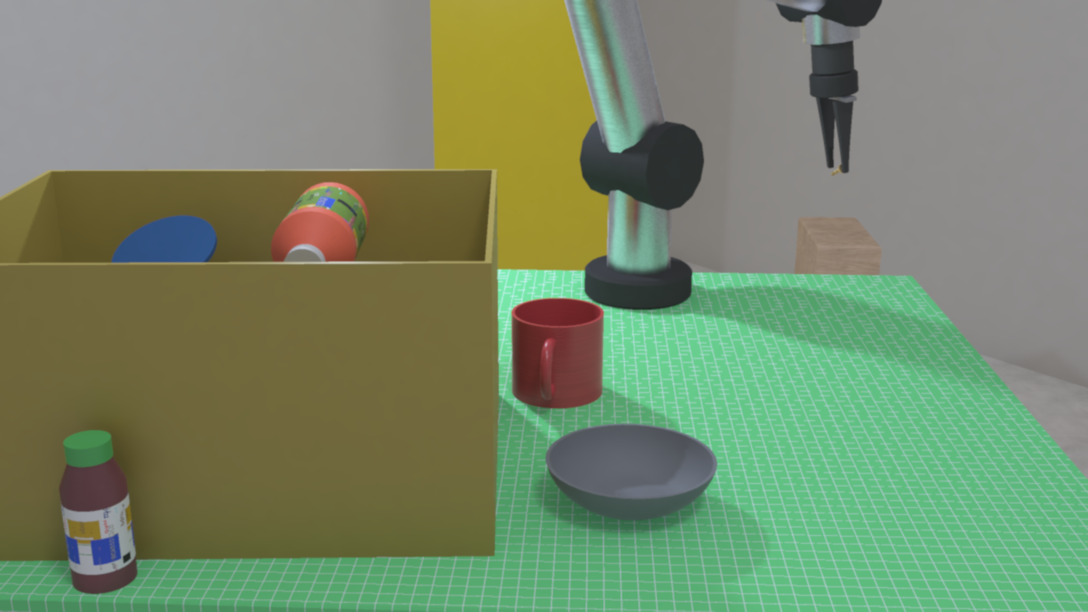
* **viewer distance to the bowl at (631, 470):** 38.2 in
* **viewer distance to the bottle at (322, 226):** 36.0 in
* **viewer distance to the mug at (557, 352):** 42.9 in
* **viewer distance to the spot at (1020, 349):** 125.4 in
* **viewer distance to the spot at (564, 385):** 43.3 in
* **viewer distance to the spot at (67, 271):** 30.6 in
